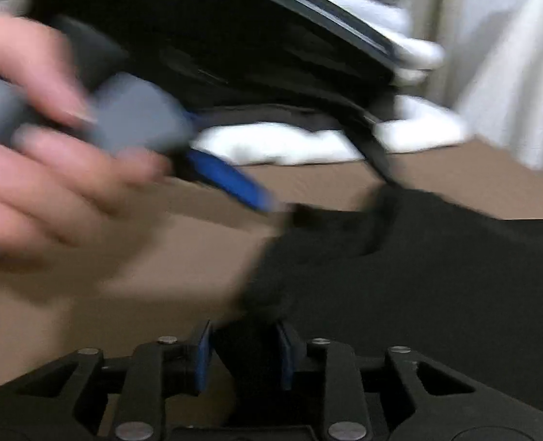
What's the range from the camera to the spot at pixel (72, 46)? Give it in cm. Digits only.
11.1
What's the range from the camera to the spot at pixel (83, 83)? Give it in cm. Digits only.
11.3
What's the range from the camera to the spot at pixel (56, 224)? Give it in cm. Digits only.
10.8
